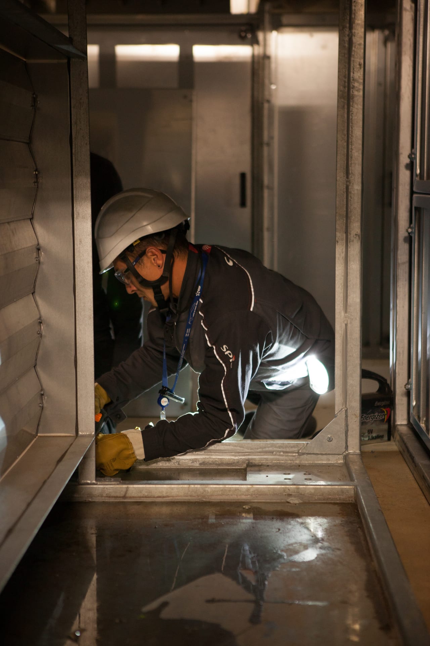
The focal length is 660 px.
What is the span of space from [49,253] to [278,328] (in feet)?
2.75

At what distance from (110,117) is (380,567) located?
3.18 m

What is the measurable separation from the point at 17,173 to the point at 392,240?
1.58 meters

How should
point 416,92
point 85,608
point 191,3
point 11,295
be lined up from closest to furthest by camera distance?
1. point 85,608
2. point 11,295
3. point 416,92
4. point 191,3

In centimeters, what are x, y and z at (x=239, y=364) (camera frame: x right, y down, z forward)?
(8, 13, 208)

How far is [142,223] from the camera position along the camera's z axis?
7.02ft

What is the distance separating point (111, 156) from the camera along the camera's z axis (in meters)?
4.00

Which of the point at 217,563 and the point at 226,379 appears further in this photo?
the point at 226,379

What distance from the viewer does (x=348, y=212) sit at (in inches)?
83.7

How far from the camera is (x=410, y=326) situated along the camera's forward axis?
8.89 feet

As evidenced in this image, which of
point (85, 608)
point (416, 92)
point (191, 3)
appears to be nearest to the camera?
point (85, 608)

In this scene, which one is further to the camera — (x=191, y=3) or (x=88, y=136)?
(x=191, y=3)

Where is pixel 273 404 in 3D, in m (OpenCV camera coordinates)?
(0.25, 0.36, 2.89)

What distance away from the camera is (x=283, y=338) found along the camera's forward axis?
246 cm

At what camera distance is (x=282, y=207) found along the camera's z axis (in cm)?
456

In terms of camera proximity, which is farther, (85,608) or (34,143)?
(34,143)

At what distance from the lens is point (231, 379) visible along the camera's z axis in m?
2.09

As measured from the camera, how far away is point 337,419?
7.30 feet

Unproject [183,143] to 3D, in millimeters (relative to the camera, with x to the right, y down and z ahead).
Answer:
(-187, -1079, 3973)

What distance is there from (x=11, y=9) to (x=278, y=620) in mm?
1459

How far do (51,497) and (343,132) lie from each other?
4.61 ft

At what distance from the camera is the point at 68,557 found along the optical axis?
1.72 m

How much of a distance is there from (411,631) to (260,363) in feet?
4.37
